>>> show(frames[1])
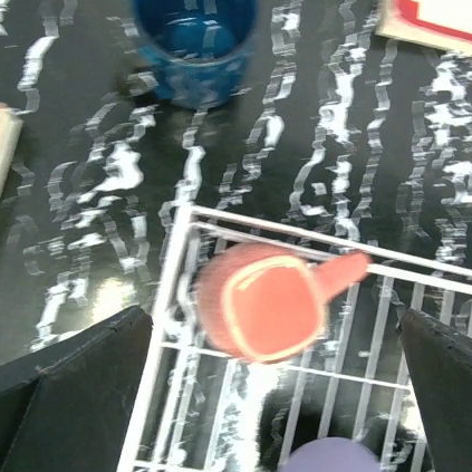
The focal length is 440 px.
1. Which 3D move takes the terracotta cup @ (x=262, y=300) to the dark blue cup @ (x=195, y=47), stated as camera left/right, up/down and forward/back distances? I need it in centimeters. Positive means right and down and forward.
(-6.4, -20.1, 14.9)
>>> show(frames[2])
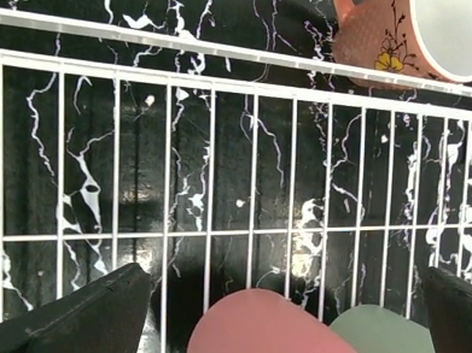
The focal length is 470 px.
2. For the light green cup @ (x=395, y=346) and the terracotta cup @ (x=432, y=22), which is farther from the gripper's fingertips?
terracotta cup
